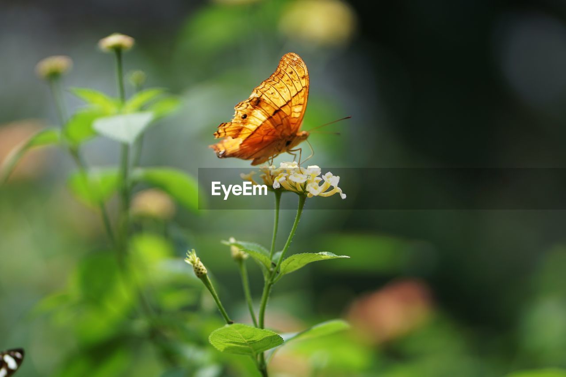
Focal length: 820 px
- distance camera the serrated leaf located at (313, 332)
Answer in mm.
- 308 millimetres
